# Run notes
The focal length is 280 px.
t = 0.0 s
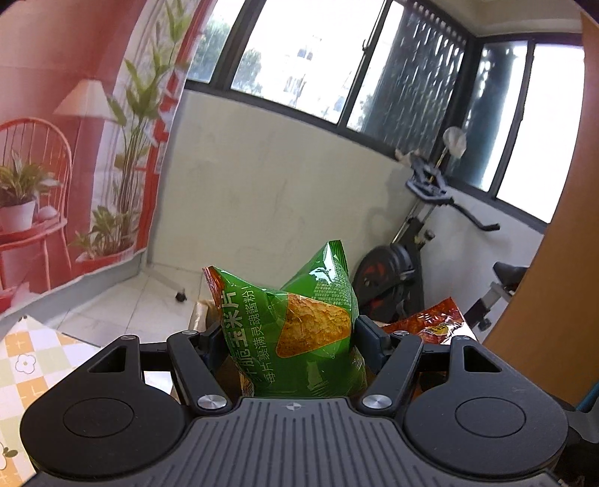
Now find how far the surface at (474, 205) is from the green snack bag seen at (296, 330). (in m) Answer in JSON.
{"result_m": 1.32}
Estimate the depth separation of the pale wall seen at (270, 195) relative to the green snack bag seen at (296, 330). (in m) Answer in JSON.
{"result_m": 1.27}
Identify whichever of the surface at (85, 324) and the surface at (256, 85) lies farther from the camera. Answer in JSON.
{"result": "surface at (256, 85)"}
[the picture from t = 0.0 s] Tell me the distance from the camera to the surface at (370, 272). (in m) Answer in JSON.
{"result_m": 1.39}
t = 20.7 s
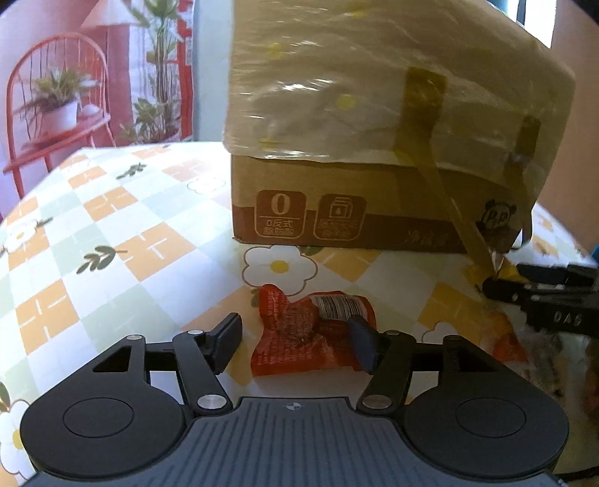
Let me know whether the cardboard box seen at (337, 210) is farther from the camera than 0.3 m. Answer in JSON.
{"result": false}
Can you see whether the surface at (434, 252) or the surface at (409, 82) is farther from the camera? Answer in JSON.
{"result": "surface at (434, 252)"}
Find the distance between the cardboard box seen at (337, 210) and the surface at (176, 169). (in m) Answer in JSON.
{"result_m": 0.23}
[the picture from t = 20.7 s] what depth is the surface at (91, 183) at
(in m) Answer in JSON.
{"result_m": 0.29}
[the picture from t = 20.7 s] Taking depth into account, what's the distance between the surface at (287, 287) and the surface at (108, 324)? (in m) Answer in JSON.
{"result_m": 0.12}
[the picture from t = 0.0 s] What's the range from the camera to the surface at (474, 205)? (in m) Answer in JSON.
{"result_m": 1.11}
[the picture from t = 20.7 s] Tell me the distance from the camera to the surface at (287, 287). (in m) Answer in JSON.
{"result_m": 0.18}
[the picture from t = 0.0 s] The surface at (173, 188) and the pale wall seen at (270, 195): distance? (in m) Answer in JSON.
{"result_m": 0.48}
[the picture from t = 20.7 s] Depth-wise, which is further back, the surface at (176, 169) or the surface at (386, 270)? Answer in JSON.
{"result": "surface at (176, 169)"}
